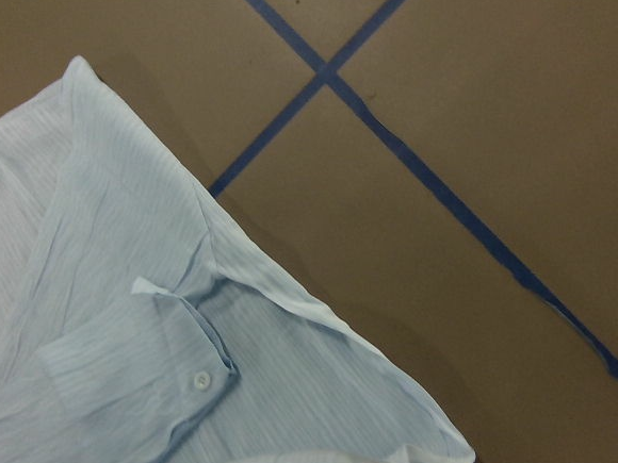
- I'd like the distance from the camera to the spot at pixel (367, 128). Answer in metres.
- 0.34 metres
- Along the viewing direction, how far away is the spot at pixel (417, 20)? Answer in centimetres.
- 33 centimetres
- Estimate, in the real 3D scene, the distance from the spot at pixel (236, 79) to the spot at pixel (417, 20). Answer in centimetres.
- 14 centimetres
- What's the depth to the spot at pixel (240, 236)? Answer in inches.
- 14 inches
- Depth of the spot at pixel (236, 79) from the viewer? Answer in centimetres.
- 37 centimetres
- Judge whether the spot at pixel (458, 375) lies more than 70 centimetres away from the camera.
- no
